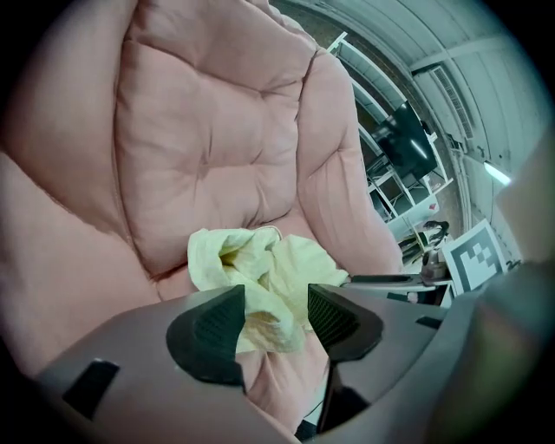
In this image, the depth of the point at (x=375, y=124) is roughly 176.8 cm.
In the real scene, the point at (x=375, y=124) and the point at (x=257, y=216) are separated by 298.9 cm, point to point.
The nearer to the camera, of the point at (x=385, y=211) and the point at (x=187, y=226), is the point at (x=187, y=226).
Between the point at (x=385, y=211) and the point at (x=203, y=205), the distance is 298.3 cm.
